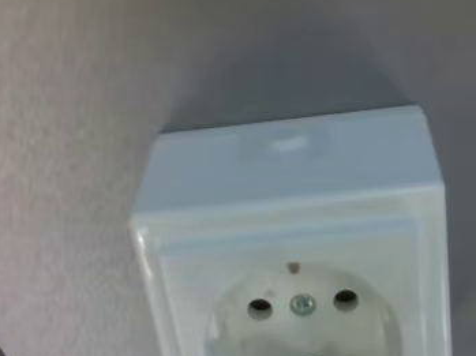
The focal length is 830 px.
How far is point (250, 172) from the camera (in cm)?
16.7
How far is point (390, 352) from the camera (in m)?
0.171
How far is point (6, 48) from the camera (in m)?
0.186
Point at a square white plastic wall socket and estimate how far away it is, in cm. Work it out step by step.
Position in the image: (291, 238)
Endpoints: (149, 296), (447, 269)
Span in pixels = sqrt((447 - 149)**2 + (296 - 269)**2) = 299 px
Real span ~ 5.7 cm
Depth = focal length * real span / span in pixels = 830 * 5.7 / 299 = 15.8 cm
